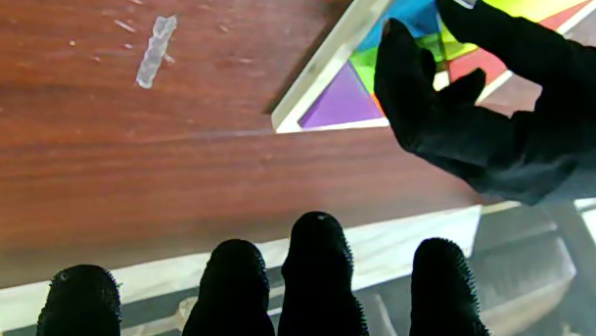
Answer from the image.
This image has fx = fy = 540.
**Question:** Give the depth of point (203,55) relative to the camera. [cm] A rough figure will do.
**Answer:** About 26 cm

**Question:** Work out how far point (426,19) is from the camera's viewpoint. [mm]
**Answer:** About 261 mm

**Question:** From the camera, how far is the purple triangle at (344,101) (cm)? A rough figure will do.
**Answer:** About 34 cm

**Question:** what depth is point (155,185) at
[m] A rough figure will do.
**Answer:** About 0.40 m

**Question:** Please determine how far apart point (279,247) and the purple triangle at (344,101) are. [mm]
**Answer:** About 363 mm

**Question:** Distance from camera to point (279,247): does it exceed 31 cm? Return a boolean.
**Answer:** True

